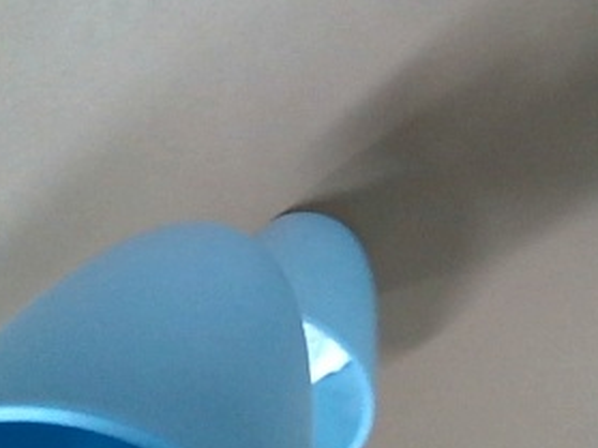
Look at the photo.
point (275,170) z-depth (cm) = 36.4
lens-to-point (436,326) distance (cm) = 38.3
depth at point (262,93) (cm) = 35.0
point (54,18) distance from lens (cm) = 35.2
